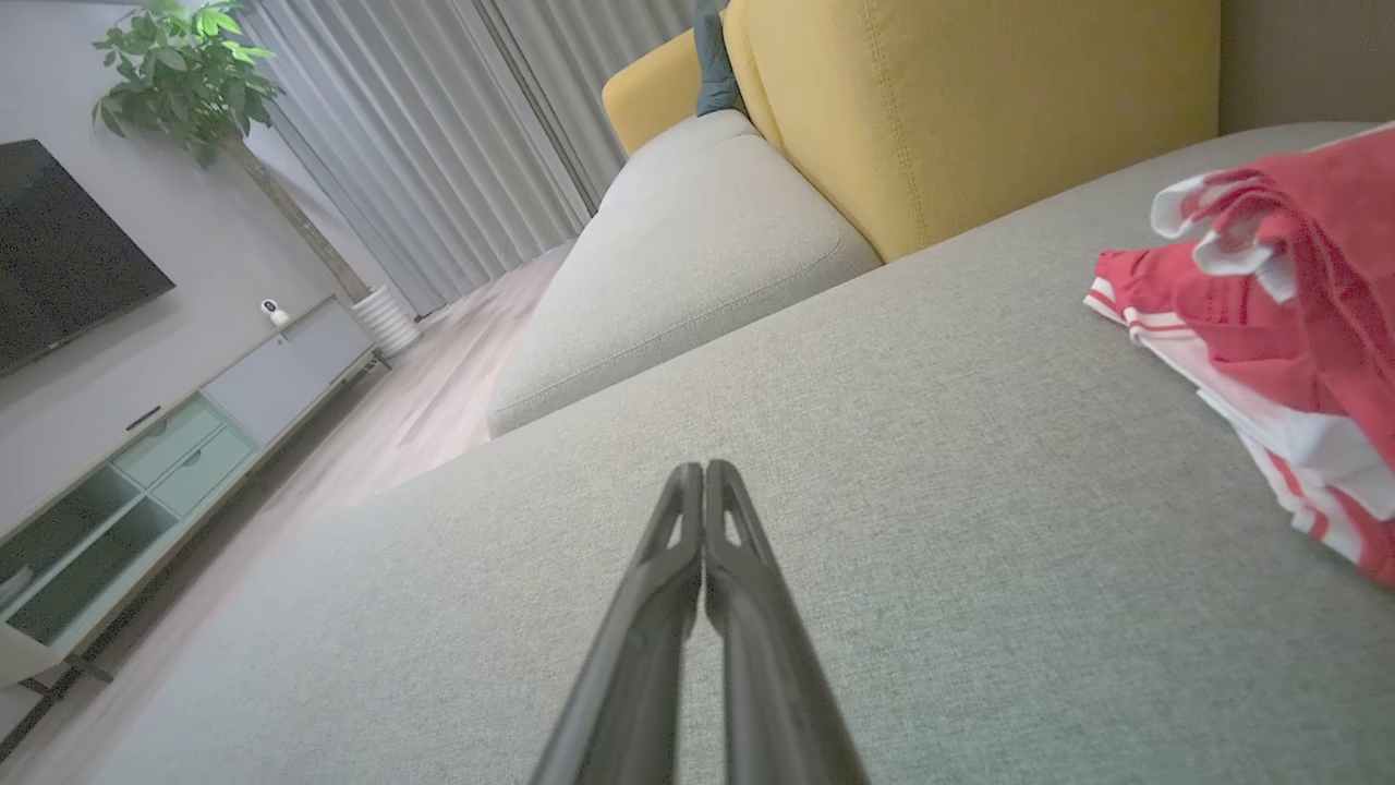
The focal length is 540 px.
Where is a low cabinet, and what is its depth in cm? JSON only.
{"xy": [165, 459], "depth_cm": 188.0}
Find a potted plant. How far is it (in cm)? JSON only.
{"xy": [185, 75], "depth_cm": 244.5}
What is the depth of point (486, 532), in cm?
37.2
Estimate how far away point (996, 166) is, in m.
0.486
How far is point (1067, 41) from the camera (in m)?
0.427
